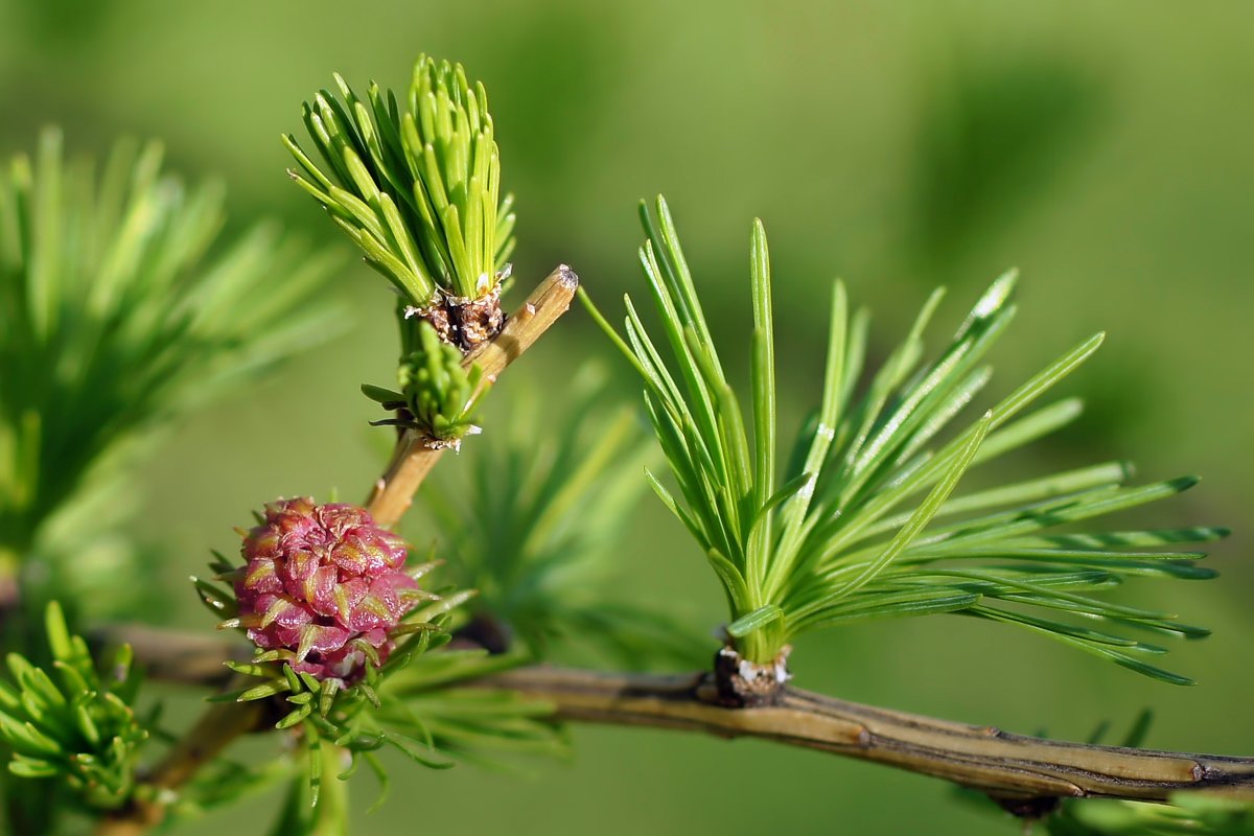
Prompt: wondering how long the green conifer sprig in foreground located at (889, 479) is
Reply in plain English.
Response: 4.4 cm end to end.

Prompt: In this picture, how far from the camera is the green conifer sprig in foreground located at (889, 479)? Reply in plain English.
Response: It's about 10.4 cm away.

